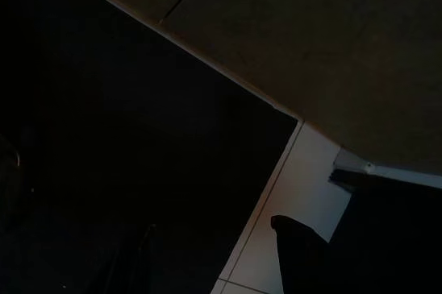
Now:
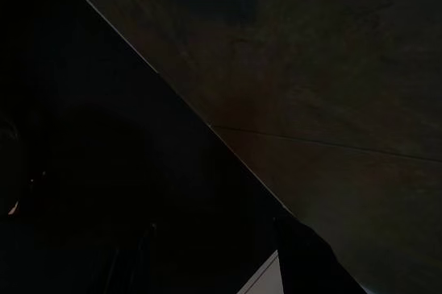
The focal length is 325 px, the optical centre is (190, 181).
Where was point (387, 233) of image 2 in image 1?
[366, 35]
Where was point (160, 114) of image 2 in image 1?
[108, 29]
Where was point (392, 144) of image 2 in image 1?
out of view
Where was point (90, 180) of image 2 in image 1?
[56, 119]
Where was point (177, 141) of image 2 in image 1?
[135, 55]
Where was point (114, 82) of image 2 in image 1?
[46, 4]
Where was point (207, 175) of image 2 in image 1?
[179, 86]
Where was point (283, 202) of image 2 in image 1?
[265, 88]
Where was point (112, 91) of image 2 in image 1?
[48, 14]
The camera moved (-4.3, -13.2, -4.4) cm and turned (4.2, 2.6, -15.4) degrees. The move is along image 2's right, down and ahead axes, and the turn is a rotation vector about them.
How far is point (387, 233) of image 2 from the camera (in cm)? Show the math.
Match in image 1: (366, 35)
Lens distortion: small
Without the rotation = (366, 35) rotated by (-4.2, -2.6, 15.4) degrees = (371, 113)
Shift in y = 113 - 233 = -120 px
Pixels from centre = 113 - 181 = -68 px
Depth = (focal length × move down - pixels from centre × move ahead) / shift = (325 × (-13.2) - (-68) × (-4.4)) / (-120) = (-4290 - 299.2) / (-120) = -4589.2 / (-120) = 38.2 cm
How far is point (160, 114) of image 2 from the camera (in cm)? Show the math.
Match in image 1: (108, 29)
Lens distortion: small
Without the rotation = (108, 29) rotated by (-4.2, -2.6, 15.4) degrees = (135, 38)
Shift in y = 38 - 114 = -76 px
Pixels from centre = 38 - 181 = -143 px
Depth = (focal length × move down - pixels from centre × move ahead) / shift = (325 × (-13.2) - (-143) × (-4.4)) / (-76) = (-4290 - 629.2) / (-76) = -4919.2 / (-76) = 64.7 cm
